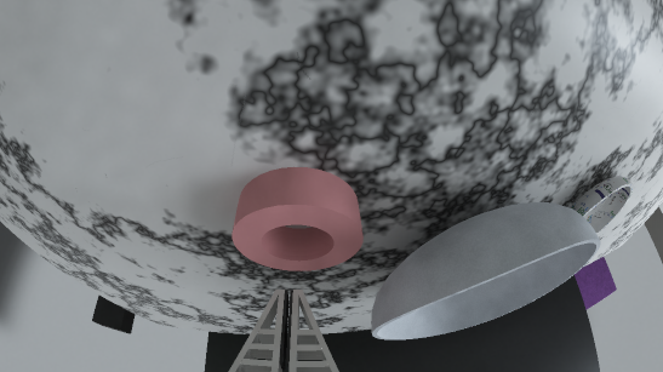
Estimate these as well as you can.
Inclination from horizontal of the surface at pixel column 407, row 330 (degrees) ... 85
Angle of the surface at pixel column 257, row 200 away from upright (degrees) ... 0
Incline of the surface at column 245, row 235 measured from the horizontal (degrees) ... 0
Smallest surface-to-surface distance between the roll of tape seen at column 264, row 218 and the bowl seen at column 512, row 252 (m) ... 0.023
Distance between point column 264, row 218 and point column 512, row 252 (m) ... 0.095
